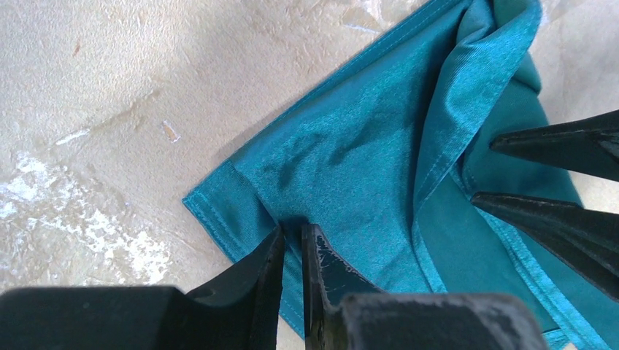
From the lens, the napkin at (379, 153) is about 159mm away.
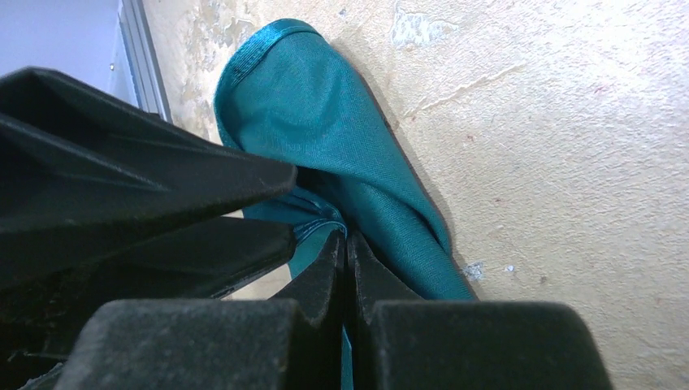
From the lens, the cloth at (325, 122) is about 131mm away.
